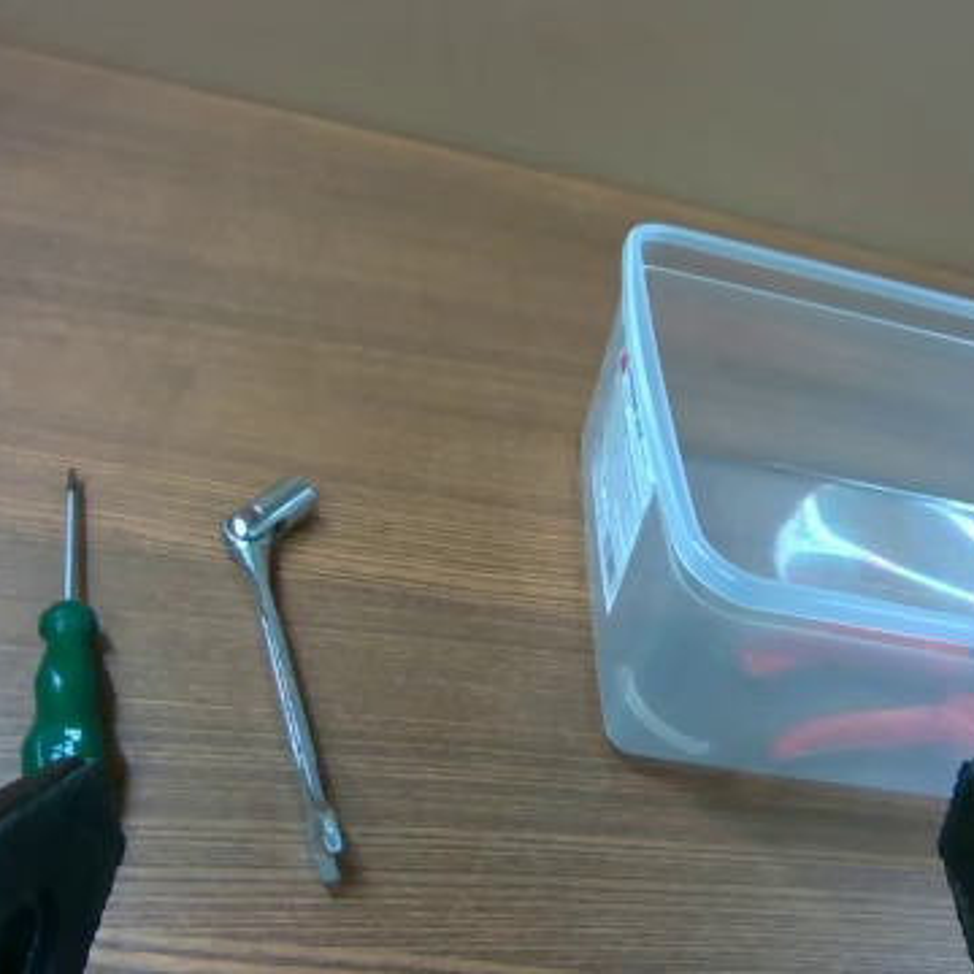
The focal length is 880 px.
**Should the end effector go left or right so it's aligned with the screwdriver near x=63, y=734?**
Left.

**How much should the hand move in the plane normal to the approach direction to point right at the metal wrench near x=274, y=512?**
Left by 9.0 cm, then down by 6.7 cm.

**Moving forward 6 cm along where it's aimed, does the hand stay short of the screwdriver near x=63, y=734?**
Yep.

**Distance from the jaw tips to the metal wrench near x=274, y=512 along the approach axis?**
19.6 cm.

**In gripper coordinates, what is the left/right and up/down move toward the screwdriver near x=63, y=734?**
Left by 11.9 cm, then down by 8.1 cm.

